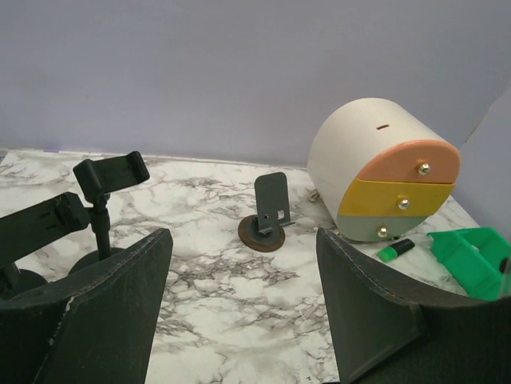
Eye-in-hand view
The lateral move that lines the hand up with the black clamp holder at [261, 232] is 0.5 inches to the right.
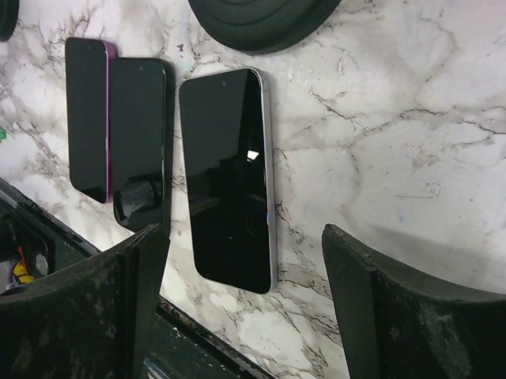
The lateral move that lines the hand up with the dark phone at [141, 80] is 3.2 inches to the left.
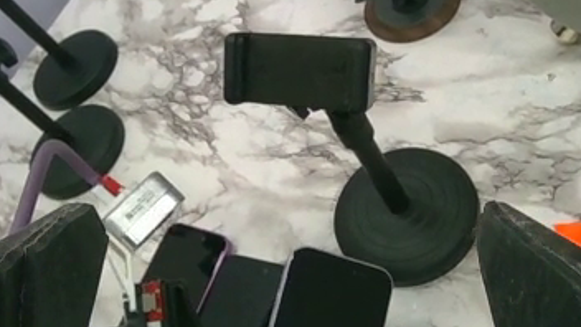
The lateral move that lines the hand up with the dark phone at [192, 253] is 3.8 inches to the left.
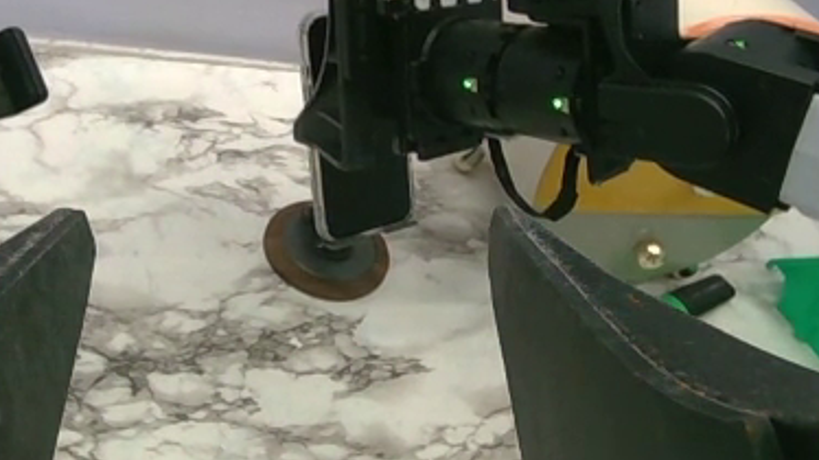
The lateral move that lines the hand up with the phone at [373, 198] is 1.4 inches to the right.
